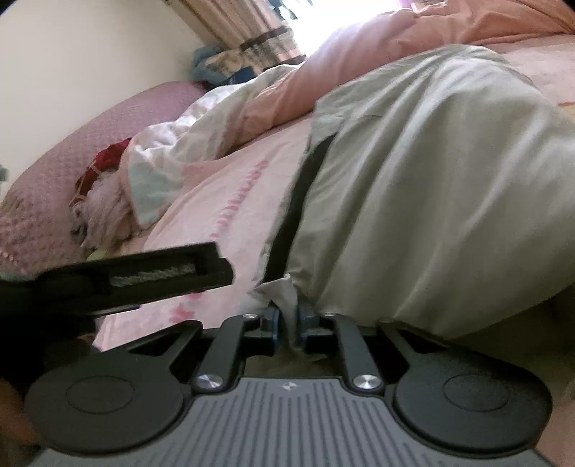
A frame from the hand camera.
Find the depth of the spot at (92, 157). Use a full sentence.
From the viewpoint of this photo, the spot at (92, 157) is 0.90 m away.
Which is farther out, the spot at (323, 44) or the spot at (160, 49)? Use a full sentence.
Comparing the spot at (160, 49) and the spot at (323, 44), the more distant object is the spot at (160, 49).
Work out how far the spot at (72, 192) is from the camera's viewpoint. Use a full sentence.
The z-distance from the camera to the spot at (72, 192) is 0.76 m.
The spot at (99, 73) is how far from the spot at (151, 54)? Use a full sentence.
Between the spot at (151, 54) and the spot at (99, 73), the distance is 0.56 m.
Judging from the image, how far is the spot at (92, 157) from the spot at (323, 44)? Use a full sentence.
As the crow flies, the spot at (92, 157) to the spot at (323, 44) is 1.03 m.
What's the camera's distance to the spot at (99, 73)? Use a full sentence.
The z-distance from the camera to the spot at (99, 73) is 1.25 m.
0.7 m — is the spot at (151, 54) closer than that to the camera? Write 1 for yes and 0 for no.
0
